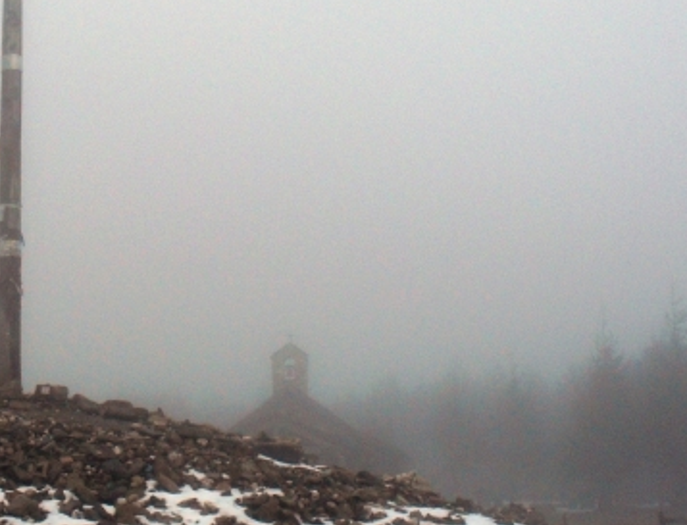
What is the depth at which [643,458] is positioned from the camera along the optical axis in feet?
188

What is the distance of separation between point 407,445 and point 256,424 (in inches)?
1241

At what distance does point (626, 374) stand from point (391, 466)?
1009 inches

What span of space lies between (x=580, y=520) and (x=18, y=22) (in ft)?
112

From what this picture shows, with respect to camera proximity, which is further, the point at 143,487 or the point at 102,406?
the point at 102,406

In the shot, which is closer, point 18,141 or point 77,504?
point 77,504

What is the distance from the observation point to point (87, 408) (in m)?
15.3

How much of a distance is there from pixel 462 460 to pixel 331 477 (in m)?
56.1

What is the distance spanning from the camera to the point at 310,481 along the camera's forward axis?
1340 centimetres

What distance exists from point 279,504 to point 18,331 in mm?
6217

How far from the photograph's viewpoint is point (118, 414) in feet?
49.6

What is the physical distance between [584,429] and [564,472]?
117 inches

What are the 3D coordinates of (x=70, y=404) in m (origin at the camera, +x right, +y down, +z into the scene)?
(-4.10, 2.14, 15.33)

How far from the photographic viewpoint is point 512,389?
2881 inches

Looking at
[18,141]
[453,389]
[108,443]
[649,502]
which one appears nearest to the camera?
[108,443]

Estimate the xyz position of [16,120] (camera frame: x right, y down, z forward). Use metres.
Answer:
(-5.35, -2.33, 16.54)

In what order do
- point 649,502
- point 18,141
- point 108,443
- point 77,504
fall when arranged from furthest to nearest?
point 649,502, point 18,141, point 108,443, point 77,504

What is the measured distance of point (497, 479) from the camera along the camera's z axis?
66.4m

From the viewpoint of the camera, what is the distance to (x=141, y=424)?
14978mm

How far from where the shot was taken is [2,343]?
52.2 feet

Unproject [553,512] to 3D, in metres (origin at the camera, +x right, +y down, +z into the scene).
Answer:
(9.58, 11.58, 50.05)

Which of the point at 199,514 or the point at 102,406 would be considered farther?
the point at 102,406

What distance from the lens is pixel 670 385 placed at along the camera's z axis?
61.5 metres
